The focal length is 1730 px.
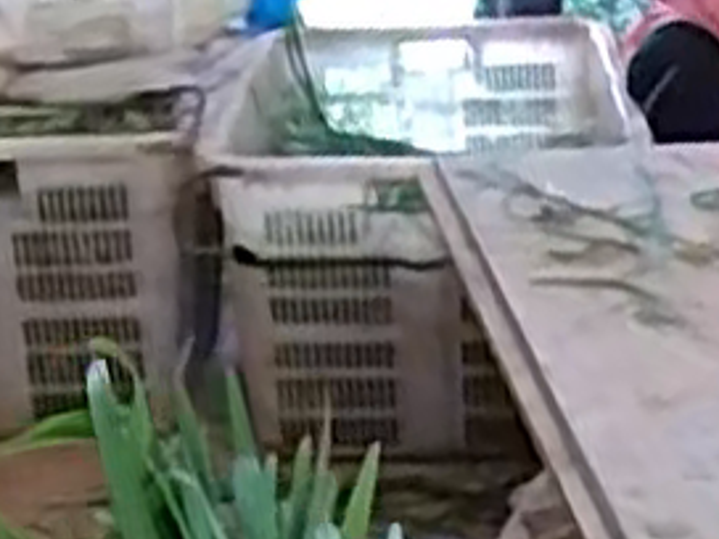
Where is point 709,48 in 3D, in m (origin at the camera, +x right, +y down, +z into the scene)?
(0.373, -0.235, 1.829)

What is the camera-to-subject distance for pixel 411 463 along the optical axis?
6.018 feet

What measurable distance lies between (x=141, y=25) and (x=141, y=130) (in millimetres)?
173

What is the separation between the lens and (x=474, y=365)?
5.884ft

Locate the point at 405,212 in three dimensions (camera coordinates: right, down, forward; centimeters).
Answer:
(4.6, -5.7, 172.0)

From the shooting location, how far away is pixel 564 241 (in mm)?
1375

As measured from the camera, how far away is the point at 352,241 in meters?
1.746

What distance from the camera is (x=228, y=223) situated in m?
1.771

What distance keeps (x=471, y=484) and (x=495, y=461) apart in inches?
1.41

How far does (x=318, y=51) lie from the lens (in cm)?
225.0

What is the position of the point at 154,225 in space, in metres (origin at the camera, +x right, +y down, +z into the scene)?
(-0.215, -0.046, 1.828)

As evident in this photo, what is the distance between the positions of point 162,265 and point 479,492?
416 mm

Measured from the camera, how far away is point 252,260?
178.4 centimetres

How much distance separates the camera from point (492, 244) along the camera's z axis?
1374mm

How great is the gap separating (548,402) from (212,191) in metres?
0.761

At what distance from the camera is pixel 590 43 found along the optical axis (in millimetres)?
2277

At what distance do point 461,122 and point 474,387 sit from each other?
0.618m

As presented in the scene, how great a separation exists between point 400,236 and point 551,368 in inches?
25.55
